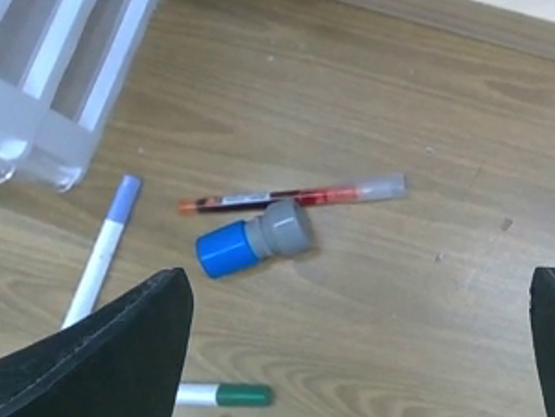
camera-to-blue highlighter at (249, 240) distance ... 43 centimeters
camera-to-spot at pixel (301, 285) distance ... 45 centimeters
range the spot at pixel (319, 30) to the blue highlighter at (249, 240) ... 15 centimeters
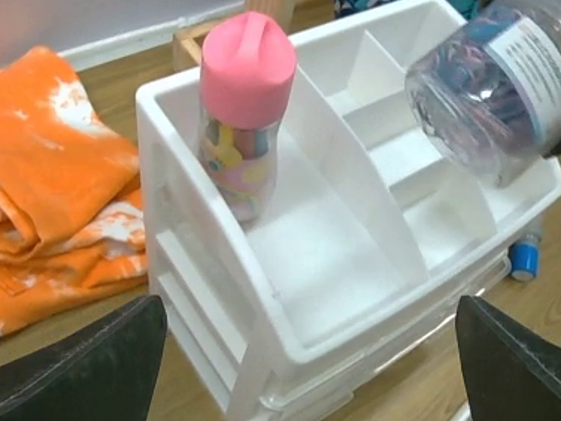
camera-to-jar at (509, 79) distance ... 20 centimeters
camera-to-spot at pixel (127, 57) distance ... 69 centimeters
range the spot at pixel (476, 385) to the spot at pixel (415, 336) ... 36 centimeters
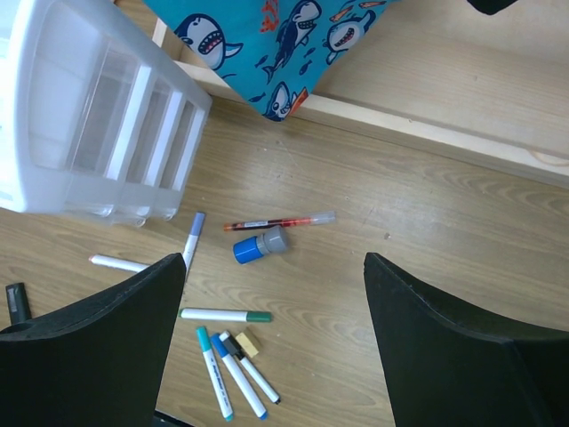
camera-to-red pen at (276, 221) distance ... 44 centimeters
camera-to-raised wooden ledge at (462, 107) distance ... 41 centimeters
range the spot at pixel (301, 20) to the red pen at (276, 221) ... 23 centimeters
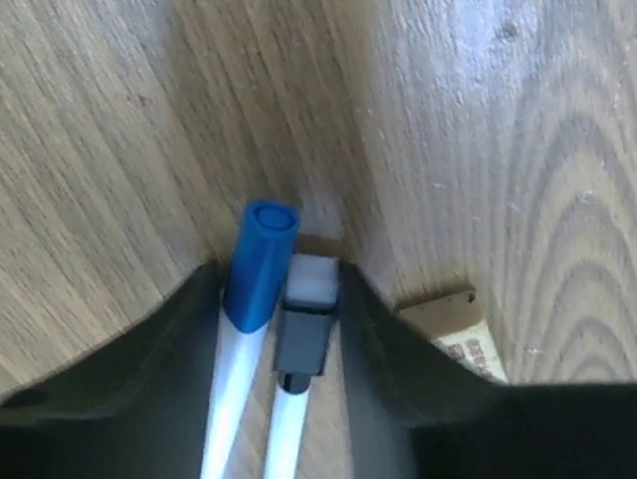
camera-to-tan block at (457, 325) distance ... 15 centimeters
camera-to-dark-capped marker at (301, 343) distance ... 15 centimeters
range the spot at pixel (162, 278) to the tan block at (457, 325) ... 7 centimeters
